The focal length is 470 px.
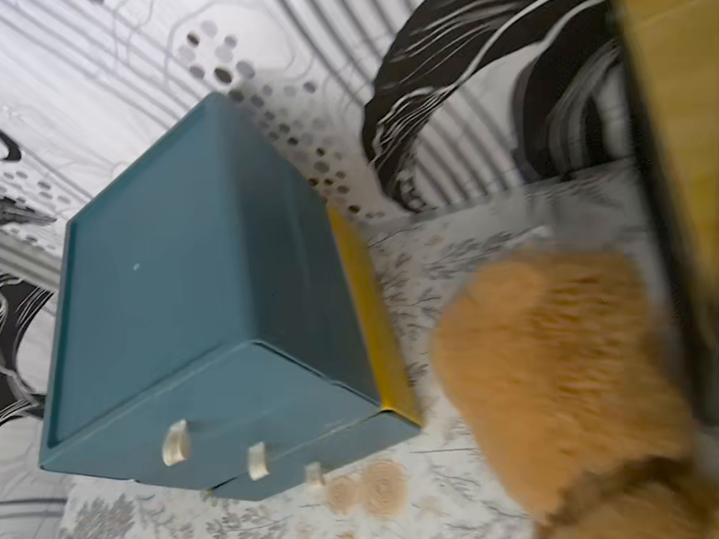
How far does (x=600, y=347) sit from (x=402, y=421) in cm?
16.5

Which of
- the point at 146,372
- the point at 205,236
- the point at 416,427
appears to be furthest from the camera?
the point at 416,427

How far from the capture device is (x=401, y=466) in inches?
15.74

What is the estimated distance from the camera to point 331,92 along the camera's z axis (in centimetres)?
40.2

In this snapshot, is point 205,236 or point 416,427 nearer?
point 205,236

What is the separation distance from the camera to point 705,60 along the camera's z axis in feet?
0.78

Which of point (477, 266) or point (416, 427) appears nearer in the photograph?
point (416, 427)

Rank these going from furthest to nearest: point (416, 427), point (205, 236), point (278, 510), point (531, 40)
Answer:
point (278, 510) → point (416, 427) → point (531, 40) → point (205, 236)

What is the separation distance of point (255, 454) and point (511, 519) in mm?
190

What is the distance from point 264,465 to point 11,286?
1.821 ft

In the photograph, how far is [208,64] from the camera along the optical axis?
385 mm

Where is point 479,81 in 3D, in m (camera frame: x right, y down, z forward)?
(0.089, -0.133, 0.387)

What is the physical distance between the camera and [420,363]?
1.411 feet

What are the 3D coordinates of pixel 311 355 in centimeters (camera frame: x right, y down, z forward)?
(-3.0, 4.8, 27.7)

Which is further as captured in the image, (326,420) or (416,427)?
(416,427)

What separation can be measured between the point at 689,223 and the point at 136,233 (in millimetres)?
321

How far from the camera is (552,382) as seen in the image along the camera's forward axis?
0.25 m

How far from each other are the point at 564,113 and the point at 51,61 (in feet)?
1.40

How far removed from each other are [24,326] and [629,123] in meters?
0.77

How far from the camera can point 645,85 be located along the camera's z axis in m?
0.25

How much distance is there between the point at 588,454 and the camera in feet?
0.81

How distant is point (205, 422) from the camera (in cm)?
29.0

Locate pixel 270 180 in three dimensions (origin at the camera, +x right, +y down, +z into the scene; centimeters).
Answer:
(-6.9, -6.2, 35.5)
